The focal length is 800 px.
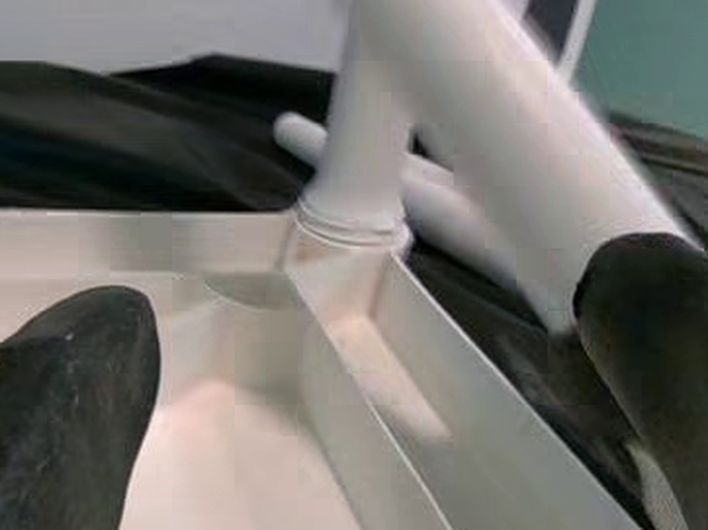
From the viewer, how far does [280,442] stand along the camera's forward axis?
250mm

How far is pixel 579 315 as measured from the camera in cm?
11.1

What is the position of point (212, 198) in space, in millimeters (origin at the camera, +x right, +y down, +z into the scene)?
(-77, -36, 425)

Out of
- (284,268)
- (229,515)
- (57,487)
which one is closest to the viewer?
(57,487)

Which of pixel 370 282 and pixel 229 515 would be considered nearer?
pixel 229 515

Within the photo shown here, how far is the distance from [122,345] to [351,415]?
16.9cm

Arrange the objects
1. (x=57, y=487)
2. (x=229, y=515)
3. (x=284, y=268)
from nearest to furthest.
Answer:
1. (x=57, y=487)
2. (x=229, y=515)
3. (x=284, y=268)

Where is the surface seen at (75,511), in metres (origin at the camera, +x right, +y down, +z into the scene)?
(-0.025, 0.022, 0.071)

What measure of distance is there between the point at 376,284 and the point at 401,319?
0.070 feet

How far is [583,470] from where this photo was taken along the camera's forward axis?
22.4 cm

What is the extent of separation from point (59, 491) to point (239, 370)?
210 mm

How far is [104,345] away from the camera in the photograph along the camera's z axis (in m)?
0.08

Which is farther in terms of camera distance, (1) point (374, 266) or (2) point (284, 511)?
(1) point (374, 266)

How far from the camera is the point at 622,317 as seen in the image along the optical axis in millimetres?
97

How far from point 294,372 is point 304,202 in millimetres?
77

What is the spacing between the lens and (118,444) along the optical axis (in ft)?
0.28

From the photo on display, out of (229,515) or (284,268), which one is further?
(284,268)

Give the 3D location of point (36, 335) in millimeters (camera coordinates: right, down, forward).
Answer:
(-32, 7, 78)

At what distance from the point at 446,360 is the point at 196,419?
3.48 inches

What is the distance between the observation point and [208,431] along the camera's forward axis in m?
0.25

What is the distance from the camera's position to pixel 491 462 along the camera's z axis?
252mm

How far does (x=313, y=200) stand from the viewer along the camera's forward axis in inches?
12.59

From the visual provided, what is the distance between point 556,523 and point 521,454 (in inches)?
0.92
